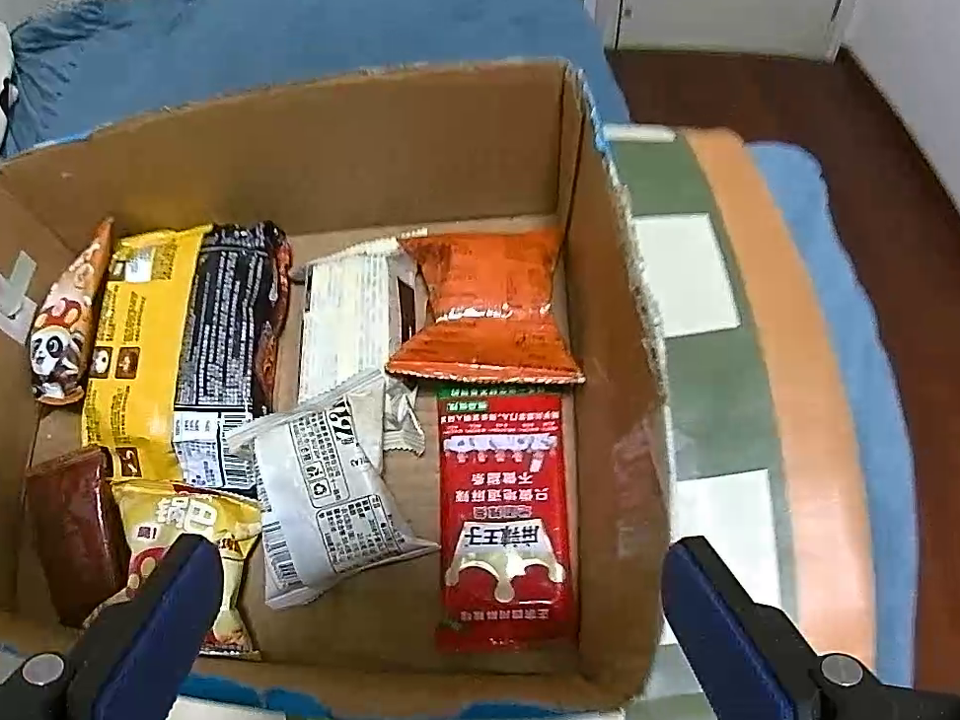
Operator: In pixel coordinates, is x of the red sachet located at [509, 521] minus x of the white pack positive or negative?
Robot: Positive
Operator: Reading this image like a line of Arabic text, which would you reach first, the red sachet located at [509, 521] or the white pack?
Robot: The red sachet
